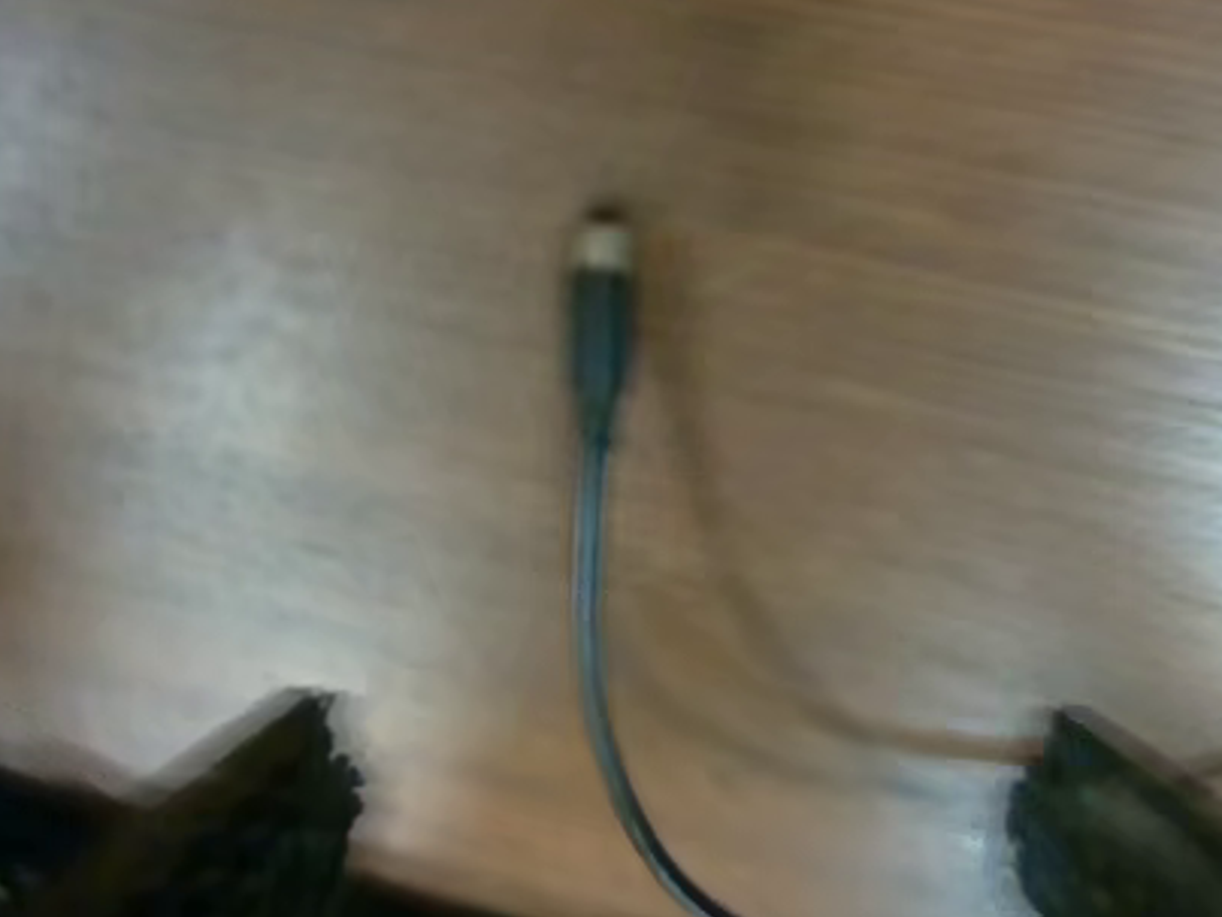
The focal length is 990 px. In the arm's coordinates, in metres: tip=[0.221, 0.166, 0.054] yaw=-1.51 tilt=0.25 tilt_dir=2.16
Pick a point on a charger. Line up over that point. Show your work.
Charger: pixel (606, 343)
Where the gripper would land: (791, 401)
Error right in the picture ≈ -0.026 m
Error up in the picture ≈ 0.010 m
Picture right, in the arm's axes = (cos(yaw), sin(yaw)) = (cos(-1.51), sin(-1.51)) = (0.061, -0.998)
Picture up, in the arm's axes = (-sin(yaw), cos(yaw)) = (0.998, 0.061)
Move = error right · picture right + error up · picture up = -0.026 · (0.061, -0.998) + 0.010 · (0.998, 0.061) = (0.008, 0.027) m
New position = tip + move = (0.221, 0.166) + (0.008, 0.027) = (0.229, 0.193) m
Distance to move = √(0.008² + 0.027²) = 0.028 m
Lined up already (within 0.02 m)? 0.028 ≥ 0.02, so no
